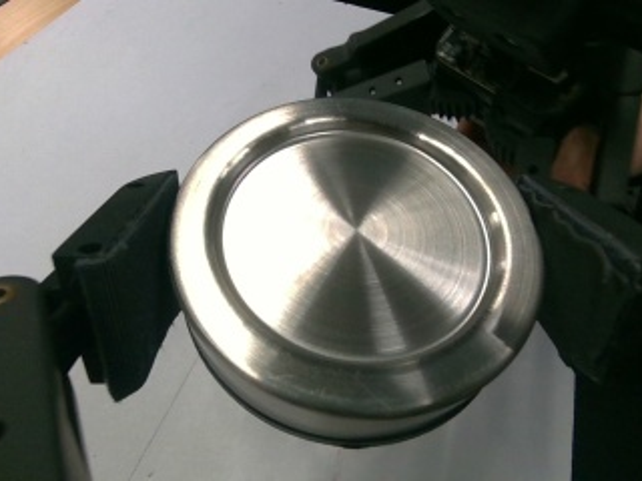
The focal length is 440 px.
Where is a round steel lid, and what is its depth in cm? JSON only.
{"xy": [356, 253], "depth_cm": 8.5}
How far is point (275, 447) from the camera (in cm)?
21.7
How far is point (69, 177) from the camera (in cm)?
30.8
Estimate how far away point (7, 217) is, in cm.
28.7
